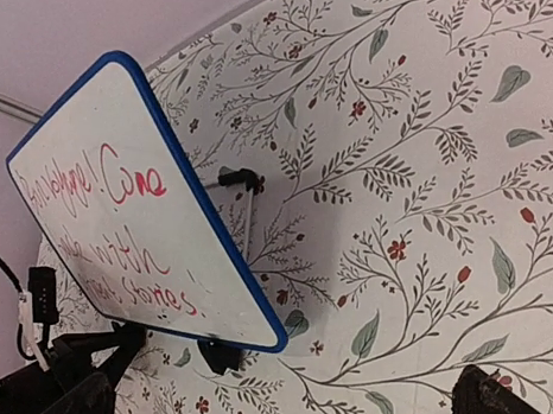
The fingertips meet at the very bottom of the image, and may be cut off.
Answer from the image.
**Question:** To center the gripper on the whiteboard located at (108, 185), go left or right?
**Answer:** Left

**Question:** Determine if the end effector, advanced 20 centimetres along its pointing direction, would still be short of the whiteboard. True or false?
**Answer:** False

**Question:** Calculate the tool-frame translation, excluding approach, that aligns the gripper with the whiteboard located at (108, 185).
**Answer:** Left 11.6 centimetres, down 2.0 centimetres

